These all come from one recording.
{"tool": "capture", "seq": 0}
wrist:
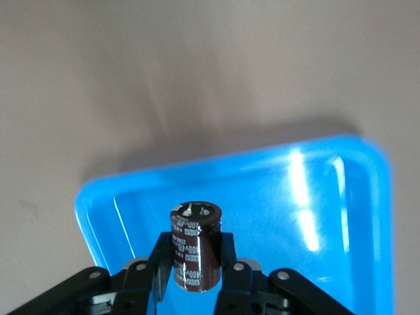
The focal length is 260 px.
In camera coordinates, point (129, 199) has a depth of 0.247m.
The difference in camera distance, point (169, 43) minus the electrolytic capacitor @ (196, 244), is 0.071m.
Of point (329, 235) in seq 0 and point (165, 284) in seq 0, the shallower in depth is point (165, 284) in seq 0.
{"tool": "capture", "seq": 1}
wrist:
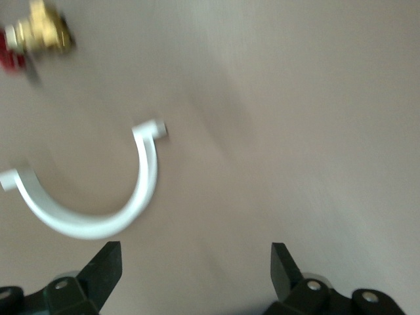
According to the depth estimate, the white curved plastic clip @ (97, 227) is 0.276m from the camera.
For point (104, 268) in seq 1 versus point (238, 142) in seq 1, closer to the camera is point (104, 268) in seq 1.
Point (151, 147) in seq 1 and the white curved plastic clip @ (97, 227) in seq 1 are 0.108m apart.
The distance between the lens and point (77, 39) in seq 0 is 0.210m.
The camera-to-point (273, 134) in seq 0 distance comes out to 0.215m.
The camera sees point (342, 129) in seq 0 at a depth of 0.207m.
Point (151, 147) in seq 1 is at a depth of 0.262m.
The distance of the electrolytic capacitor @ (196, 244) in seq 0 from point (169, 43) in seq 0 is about 0.156m.
